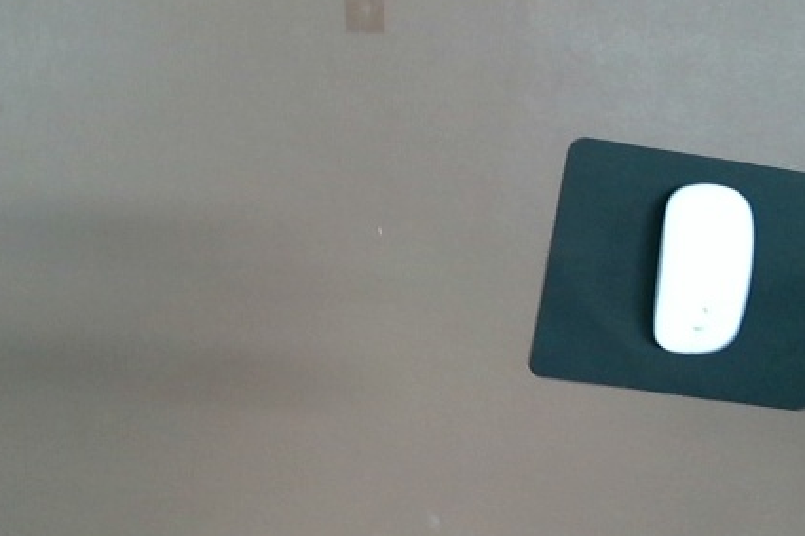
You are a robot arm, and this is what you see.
[request] What's the span of the white mouse along its longest direction?
1) 3.3 cm
2) 1.8 cm
3) 11.1 cm
4) 6.1 cm
[reply] 3)
[request] Tell me how wide the white mouse is.
1) 2.4 cm
2) 6.1 cm
3) 1.5 cm
4) 3.8 cm
[reply] 2)
